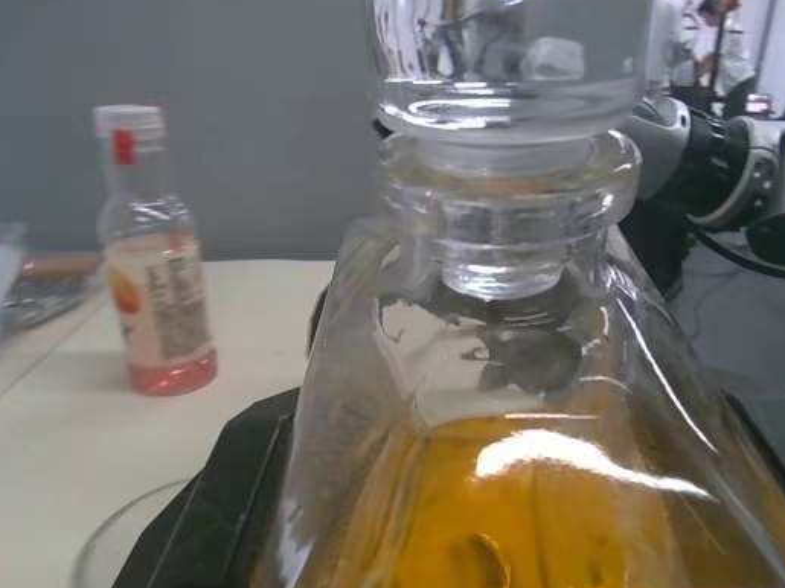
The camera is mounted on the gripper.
The bottle near (148,232) measures 2.4 inches across.
Tip to tip, the bottle near (148,232) measures about 7.6 inches.
The camera is separated from the cap near (140,121) by 15.0 inches.
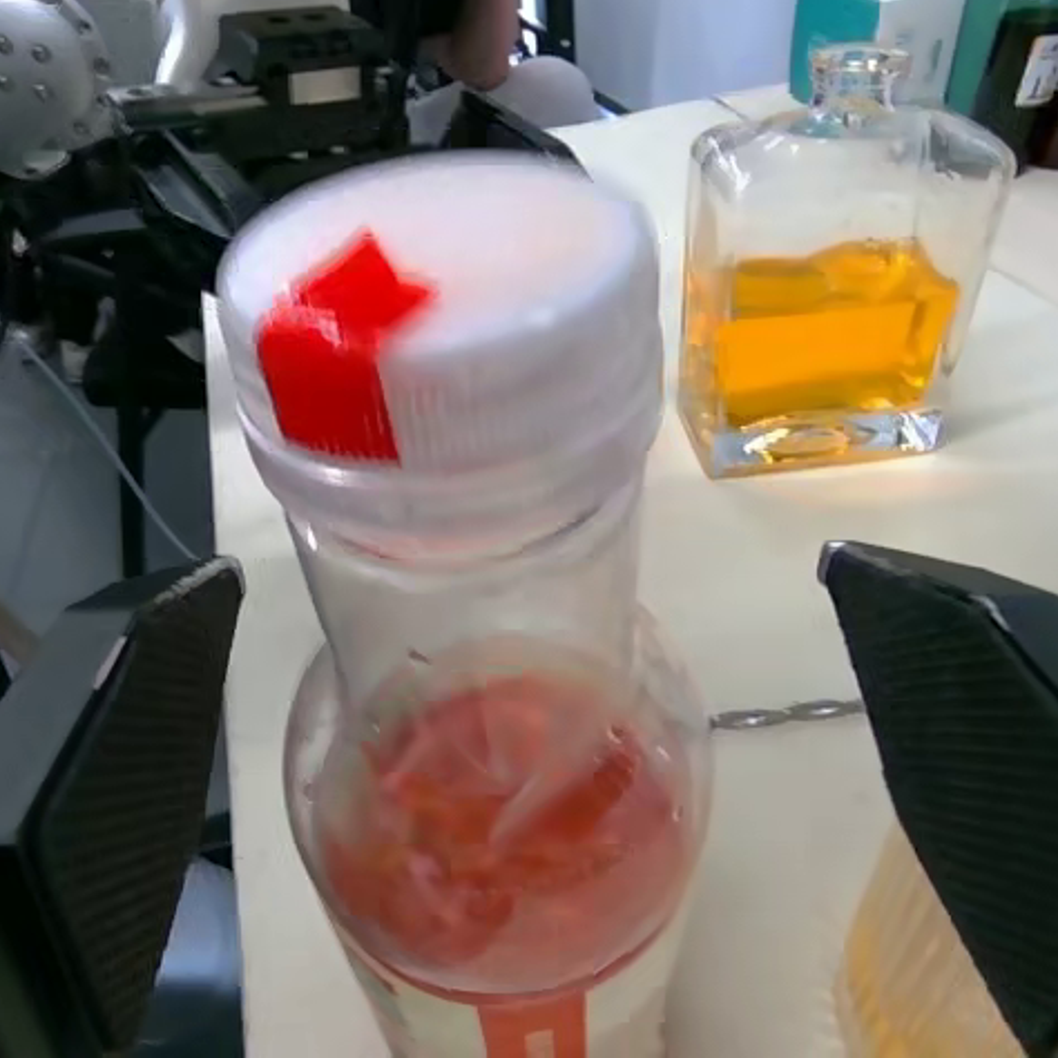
The camera is separated from the bottle near (849,210) by 11.3 inches.
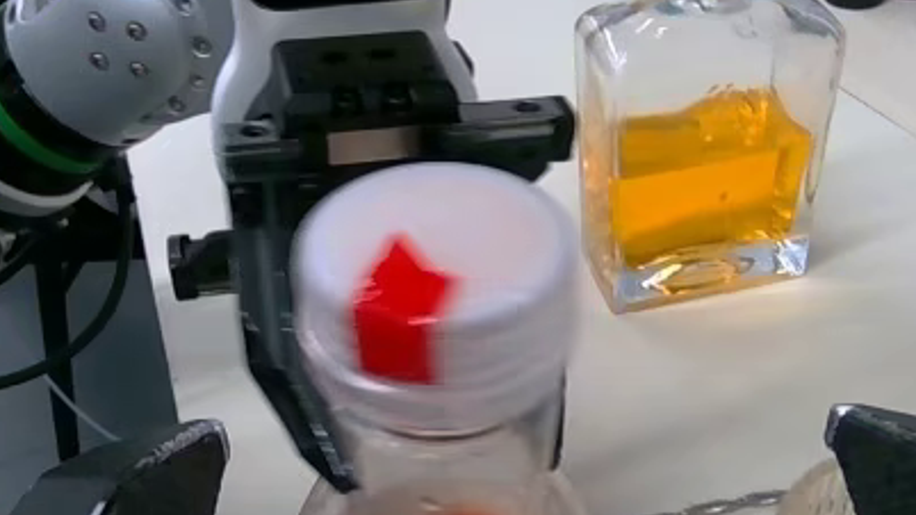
The camera is separated from the cap near (431,270) by 4.2 inches.
